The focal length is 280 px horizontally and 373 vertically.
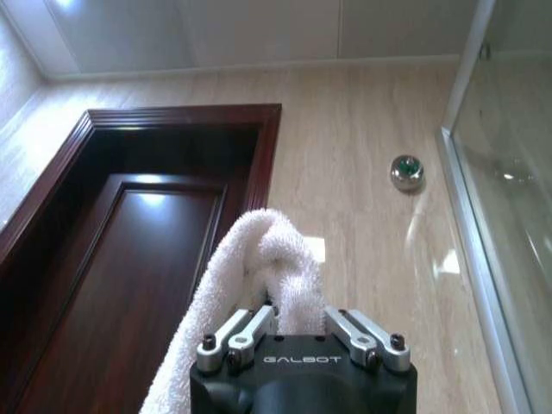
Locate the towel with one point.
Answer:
[259, 260]

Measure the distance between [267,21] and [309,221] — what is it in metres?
0.659

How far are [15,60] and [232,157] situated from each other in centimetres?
110.8

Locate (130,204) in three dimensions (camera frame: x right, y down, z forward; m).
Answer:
(-0.541, -0.014, 1.020)

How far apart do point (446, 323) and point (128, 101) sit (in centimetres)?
128.6

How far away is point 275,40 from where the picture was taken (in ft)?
3.657

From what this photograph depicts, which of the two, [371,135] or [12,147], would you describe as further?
[12,147]

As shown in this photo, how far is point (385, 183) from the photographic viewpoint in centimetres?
80.8

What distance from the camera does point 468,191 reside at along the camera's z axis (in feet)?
2.346

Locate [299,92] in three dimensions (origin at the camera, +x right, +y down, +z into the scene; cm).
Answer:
(8.1, -33.8, 107.7)

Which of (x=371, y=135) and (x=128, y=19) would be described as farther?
(x=128, y=19)

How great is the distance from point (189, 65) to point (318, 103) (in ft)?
1.993

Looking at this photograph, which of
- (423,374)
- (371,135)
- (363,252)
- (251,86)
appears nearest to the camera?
(423,374)

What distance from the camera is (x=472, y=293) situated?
613 mm

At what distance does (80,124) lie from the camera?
110.2 centimetres

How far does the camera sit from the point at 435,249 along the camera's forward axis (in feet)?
2.229

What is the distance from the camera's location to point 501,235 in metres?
0.624

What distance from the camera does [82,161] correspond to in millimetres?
1039
